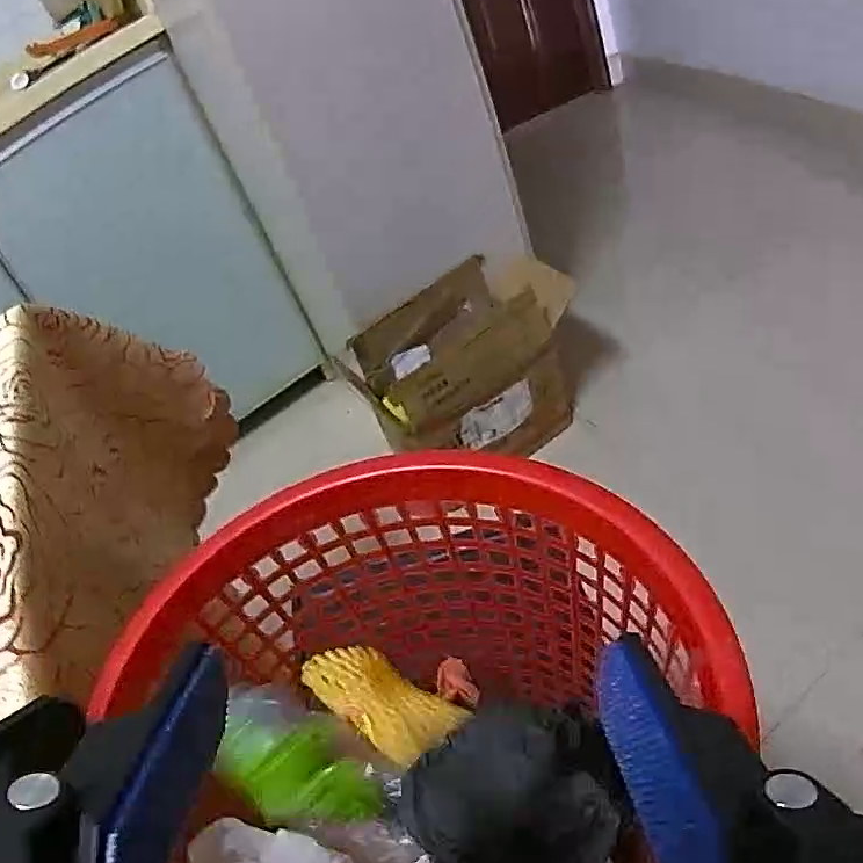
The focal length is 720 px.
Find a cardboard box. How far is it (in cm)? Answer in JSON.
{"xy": [462, 364], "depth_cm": 96.5}
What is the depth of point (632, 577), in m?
0.205
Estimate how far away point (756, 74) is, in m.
1.591
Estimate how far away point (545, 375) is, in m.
1.040
